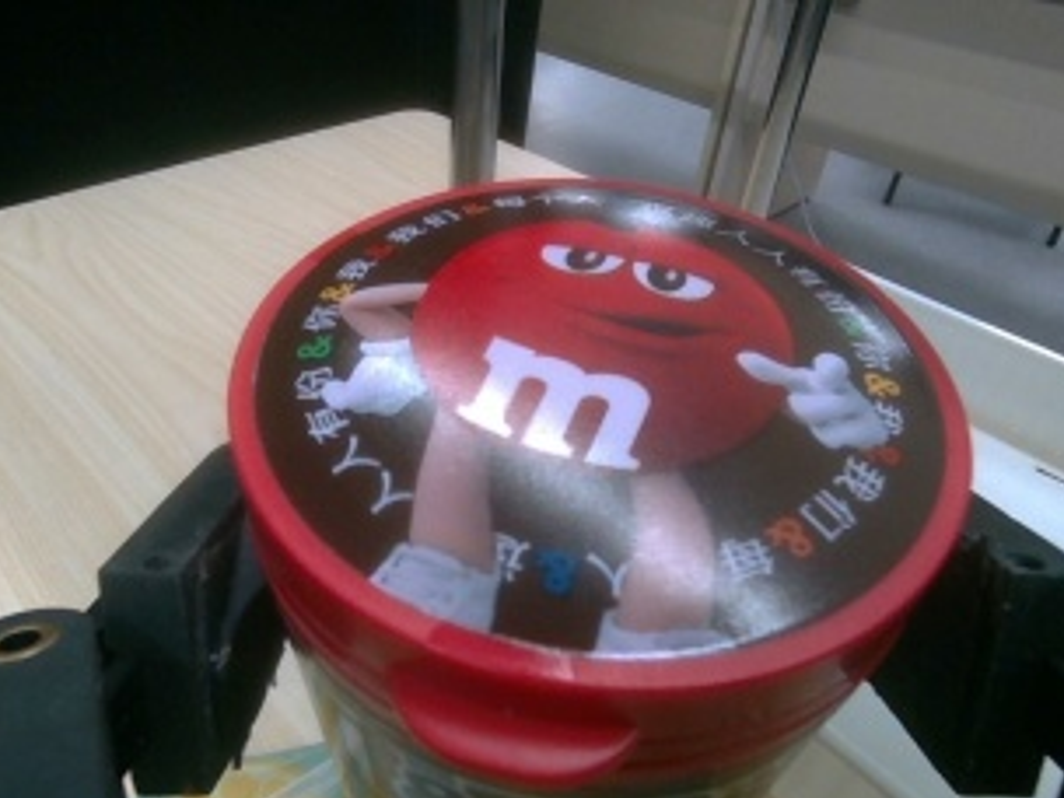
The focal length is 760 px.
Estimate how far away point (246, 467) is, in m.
0.062
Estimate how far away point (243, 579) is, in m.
0.078
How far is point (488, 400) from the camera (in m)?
0.067
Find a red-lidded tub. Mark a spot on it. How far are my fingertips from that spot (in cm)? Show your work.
Where the fingertips would meet: pixel (541, 463), depth ~ 11.2 cm
Red-lidded tub: pixel (600, 428), depth ~ 6.5 cm
Ahead = object depth - fingertip depth = 6.5 - 11.2 = -4.7 cm
Right of the fingertips ~ 0.1 cm
Down from the fingertips ~ -0.6 cm
Straight-line distance = sqrt(ahead**2 + right**2 + down**2) = sqrt((-4.7)**2 + 0.1**2 + (-0.6)**2) = 4.7 cm
